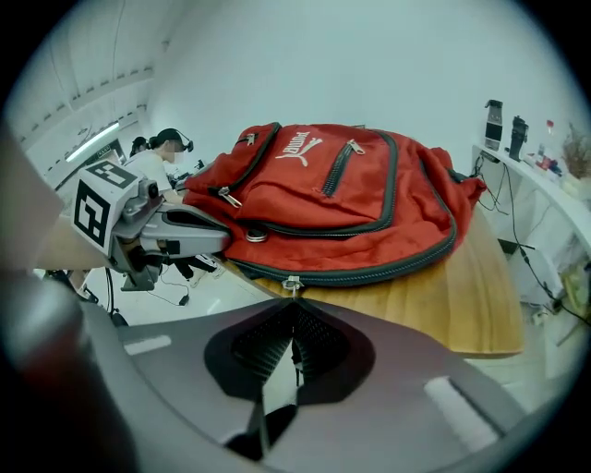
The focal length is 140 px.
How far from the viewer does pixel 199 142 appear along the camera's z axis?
4.762 ft

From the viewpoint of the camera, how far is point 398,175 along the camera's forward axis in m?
0.149

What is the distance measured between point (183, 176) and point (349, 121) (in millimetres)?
2682

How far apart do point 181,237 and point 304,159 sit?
0.165m

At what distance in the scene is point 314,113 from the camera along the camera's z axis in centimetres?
75.1

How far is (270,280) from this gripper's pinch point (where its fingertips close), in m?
0.041

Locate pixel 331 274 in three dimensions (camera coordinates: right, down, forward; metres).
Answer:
(0.030, 0.035, 0.115)

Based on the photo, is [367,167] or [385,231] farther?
[367,167]

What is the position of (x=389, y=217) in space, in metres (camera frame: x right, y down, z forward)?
(0.094, -0.016, 0.127)

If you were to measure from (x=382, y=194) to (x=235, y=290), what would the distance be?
124.6cm

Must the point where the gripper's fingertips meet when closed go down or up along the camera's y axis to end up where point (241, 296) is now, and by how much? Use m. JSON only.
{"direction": "down", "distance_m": 0.459}

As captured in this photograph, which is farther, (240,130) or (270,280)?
(240,130)

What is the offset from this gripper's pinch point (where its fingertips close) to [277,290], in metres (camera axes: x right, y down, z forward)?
(-0.012, 0.005, 0.030)

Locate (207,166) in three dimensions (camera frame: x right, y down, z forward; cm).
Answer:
(-17.8, -13.4, 23.6)

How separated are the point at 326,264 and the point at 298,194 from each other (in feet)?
0.251

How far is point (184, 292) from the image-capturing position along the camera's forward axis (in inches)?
46.72

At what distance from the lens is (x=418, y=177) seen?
14.9 cm

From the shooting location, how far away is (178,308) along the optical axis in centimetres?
109.7

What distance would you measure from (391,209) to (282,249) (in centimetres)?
12.8

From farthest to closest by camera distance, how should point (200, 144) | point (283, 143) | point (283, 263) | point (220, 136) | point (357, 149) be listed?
1. point (200, 144)
2. point (220, 136)
3. point (283, 143)
4. point (357, 149)
5. point (283, 263)

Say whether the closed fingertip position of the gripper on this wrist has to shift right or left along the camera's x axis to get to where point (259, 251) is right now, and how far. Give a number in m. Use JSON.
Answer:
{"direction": "left", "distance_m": 0.036}

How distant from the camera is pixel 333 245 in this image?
12.9 cm

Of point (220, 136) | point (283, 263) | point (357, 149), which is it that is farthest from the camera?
point (220, 136)

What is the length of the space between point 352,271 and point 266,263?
0.086m

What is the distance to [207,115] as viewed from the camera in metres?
1.099

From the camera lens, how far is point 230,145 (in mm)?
1276

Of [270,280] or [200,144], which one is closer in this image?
[270,280]
